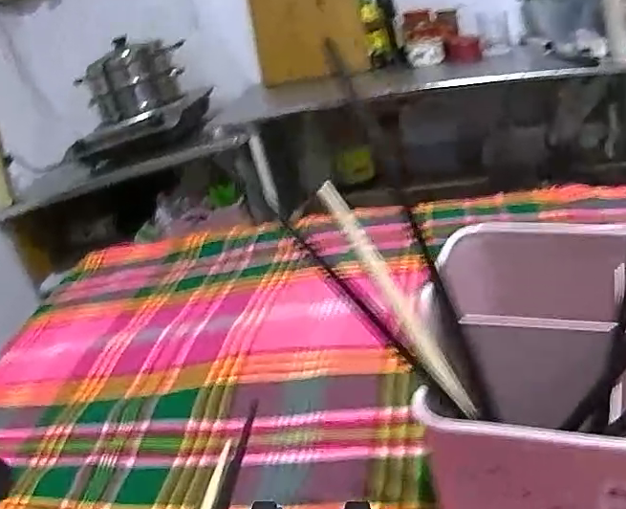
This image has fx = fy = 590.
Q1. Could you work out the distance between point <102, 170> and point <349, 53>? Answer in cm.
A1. 71.8 cm

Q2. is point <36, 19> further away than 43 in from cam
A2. yep

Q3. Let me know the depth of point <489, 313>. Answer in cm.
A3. 26.3 cm

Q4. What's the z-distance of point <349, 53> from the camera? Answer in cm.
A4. 155.9 cm

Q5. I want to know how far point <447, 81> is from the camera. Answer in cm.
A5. 122.5 cm

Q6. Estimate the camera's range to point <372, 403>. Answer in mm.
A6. 372 mm

